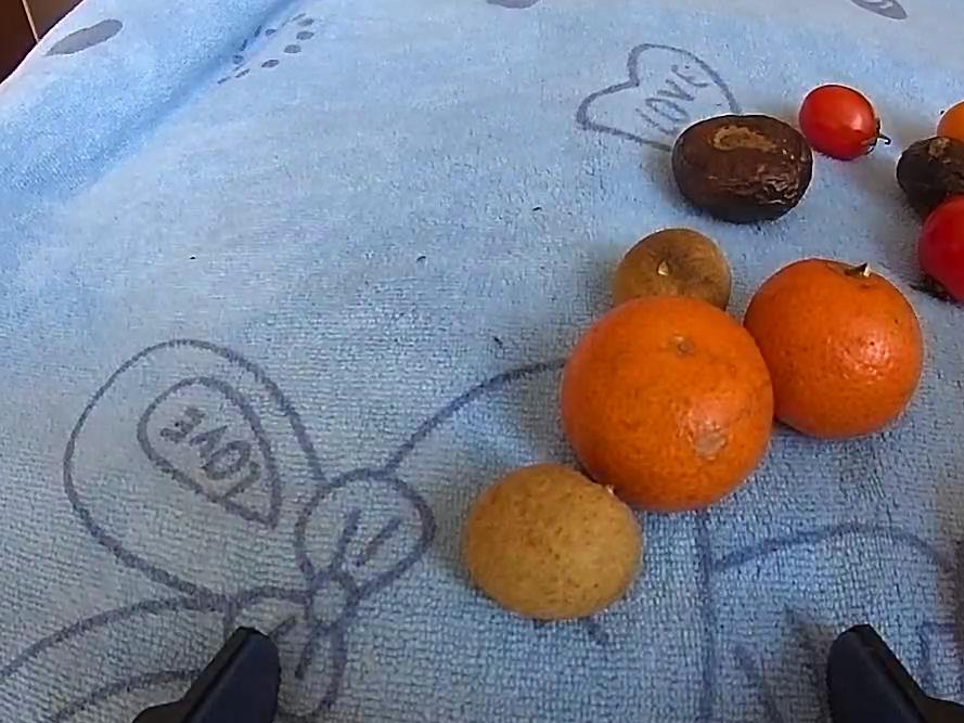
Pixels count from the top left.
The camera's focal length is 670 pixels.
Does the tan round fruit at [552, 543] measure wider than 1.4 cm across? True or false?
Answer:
true
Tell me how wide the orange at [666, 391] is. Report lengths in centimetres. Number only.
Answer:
3.7
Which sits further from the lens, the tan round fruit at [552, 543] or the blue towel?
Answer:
blue towel
